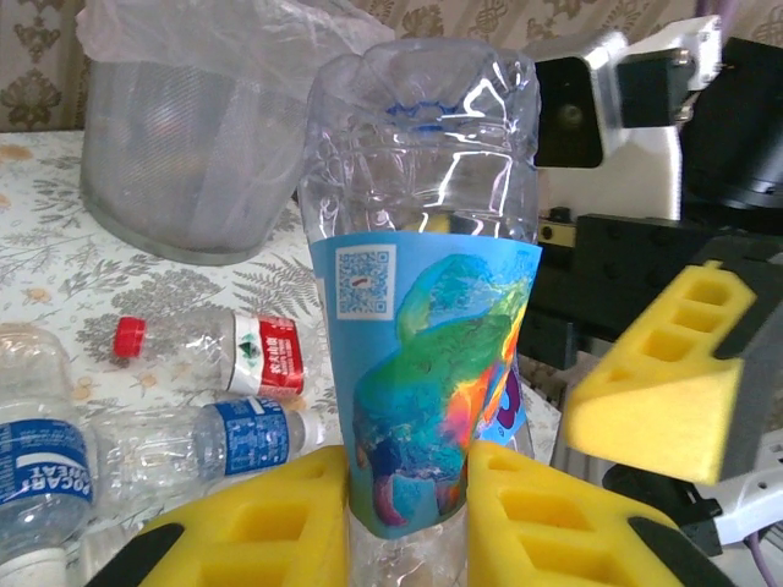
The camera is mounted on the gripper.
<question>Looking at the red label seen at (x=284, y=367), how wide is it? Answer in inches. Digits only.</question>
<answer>1.3</answer>
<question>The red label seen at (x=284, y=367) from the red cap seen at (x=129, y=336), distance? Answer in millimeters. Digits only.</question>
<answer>126</answer>
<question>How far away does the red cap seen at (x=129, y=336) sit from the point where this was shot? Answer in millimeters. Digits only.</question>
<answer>363</answer>
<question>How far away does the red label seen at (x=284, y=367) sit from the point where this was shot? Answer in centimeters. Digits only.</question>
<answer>42.2</answer>
